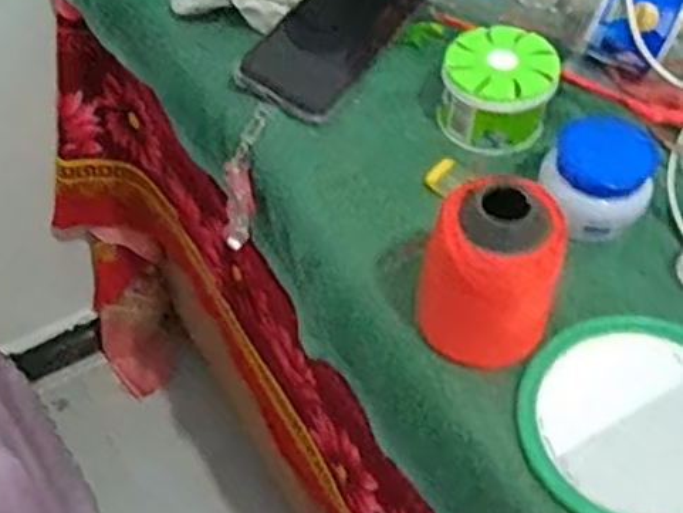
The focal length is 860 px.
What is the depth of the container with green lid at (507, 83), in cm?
54.0
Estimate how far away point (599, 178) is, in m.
0.46
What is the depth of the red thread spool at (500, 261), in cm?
42.7
